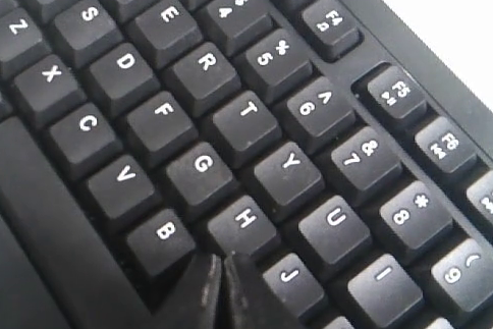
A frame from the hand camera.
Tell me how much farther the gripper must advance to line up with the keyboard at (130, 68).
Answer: 0.043 meters.
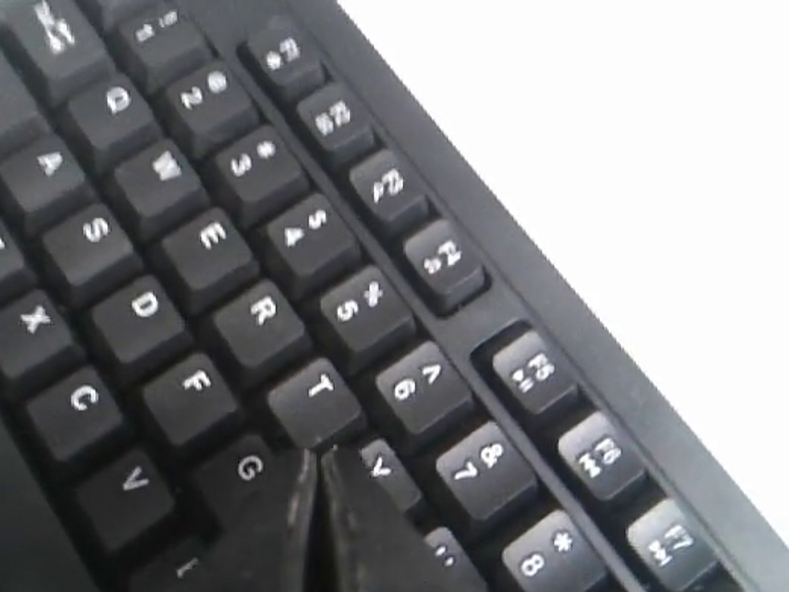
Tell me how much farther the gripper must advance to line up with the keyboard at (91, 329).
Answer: 0.036 meters.
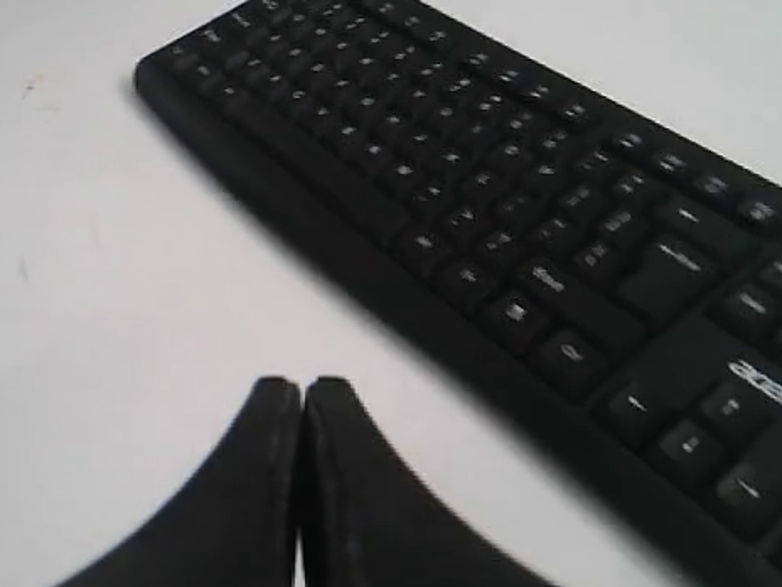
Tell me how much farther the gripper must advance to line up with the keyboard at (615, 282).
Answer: 0.166 meters.
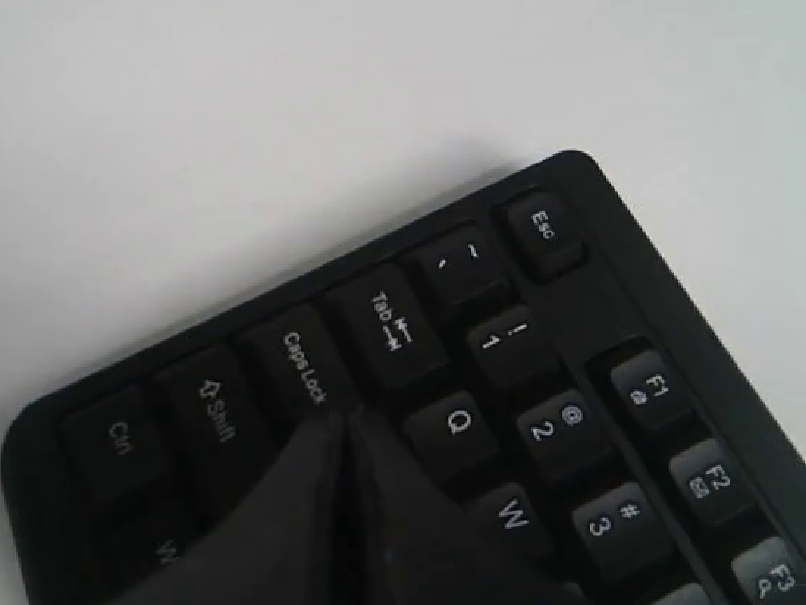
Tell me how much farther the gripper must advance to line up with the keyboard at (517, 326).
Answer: 0.031 meters.
